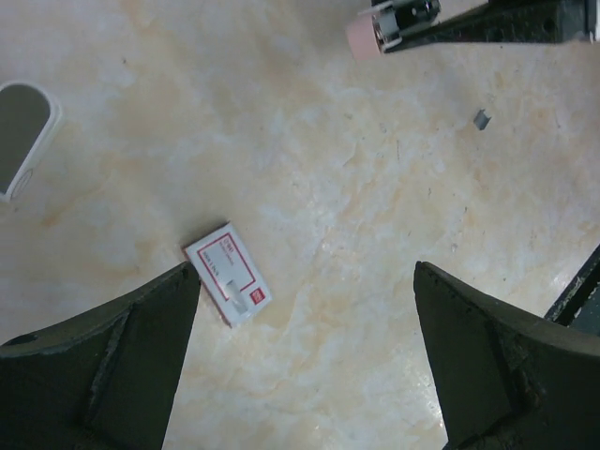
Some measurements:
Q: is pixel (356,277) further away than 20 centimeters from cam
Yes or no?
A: yes
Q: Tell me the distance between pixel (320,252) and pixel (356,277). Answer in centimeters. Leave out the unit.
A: 4.4
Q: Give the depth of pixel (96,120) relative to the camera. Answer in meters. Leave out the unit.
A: 0.238
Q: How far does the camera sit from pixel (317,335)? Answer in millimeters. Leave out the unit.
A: 312
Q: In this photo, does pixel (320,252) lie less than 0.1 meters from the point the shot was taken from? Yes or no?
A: no
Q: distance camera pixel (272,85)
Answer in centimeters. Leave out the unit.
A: 29.1
